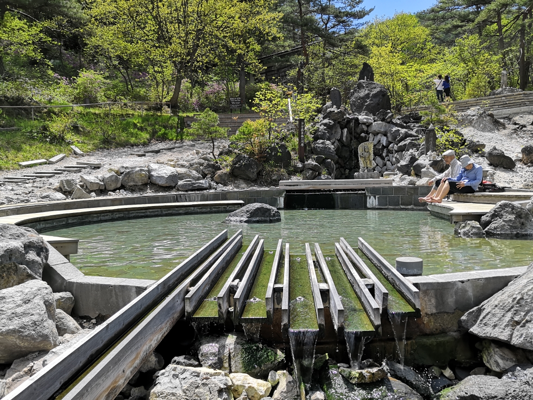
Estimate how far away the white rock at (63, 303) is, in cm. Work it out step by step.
Edges: (67, 291), (67, 314)
Actual span ≈ 23.5 cm
Span in the image = 314 - 291 = 23 px
Focal length ≈ 350 px
Distance from the camera = focal length × actual span / span in the image = 350 × 23.5 / 23 = 357.6 cm
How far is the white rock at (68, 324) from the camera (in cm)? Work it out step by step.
Edges: (56, 327), (81, 327)
Actual span ≈ 24.4 cm
Span in the image = 81 - 56 = 25 px
Distance from the camera = focal length × actual span / span in the image = 350 × 24.4 / 25 = 341.6 cm
